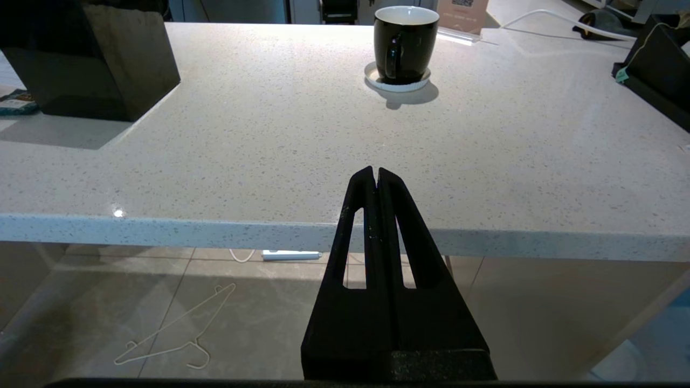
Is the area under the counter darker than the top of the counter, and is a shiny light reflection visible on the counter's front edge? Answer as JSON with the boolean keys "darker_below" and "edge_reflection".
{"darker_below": true, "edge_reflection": true}
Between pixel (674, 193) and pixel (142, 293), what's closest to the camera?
pixel (674, 193)
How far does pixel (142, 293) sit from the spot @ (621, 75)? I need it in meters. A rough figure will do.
1.44
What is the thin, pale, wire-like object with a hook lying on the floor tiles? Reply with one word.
Hanger
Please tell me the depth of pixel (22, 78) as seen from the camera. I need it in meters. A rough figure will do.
0.43
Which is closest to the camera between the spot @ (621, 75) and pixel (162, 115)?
pixel (162, 115)
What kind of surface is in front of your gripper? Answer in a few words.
A white speckled countertop
